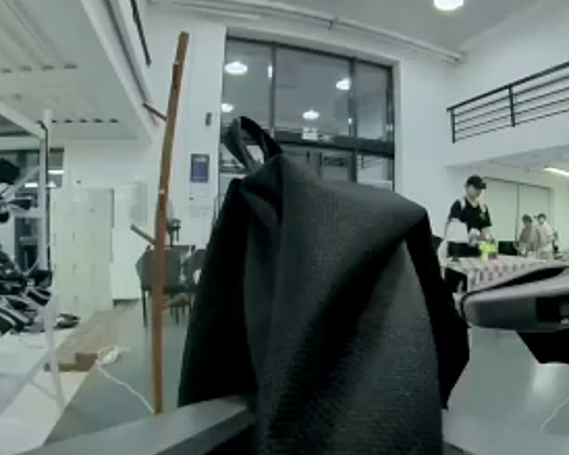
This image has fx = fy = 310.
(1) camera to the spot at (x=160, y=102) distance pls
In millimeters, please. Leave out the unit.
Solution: 4780
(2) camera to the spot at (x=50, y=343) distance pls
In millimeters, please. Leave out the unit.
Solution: 1528
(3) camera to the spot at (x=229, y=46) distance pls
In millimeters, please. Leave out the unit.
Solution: 5326
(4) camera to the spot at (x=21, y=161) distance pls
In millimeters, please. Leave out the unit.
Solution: 4334
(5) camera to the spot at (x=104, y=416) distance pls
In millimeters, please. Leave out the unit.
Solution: 1488
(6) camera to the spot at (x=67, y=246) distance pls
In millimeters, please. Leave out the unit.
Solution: 3984
